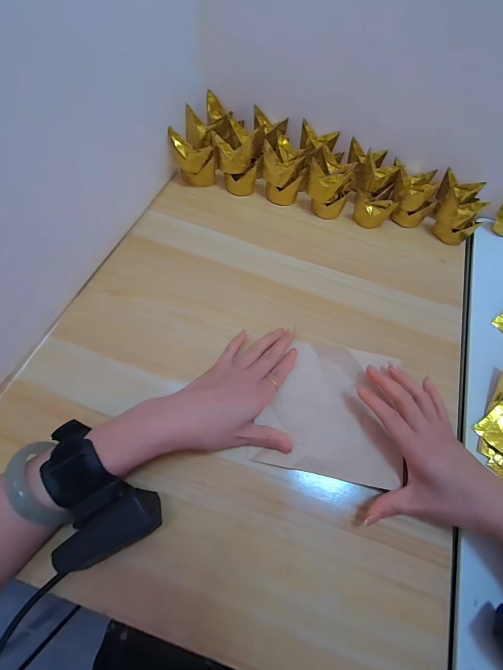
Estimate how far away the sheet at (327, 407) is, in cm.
31.3
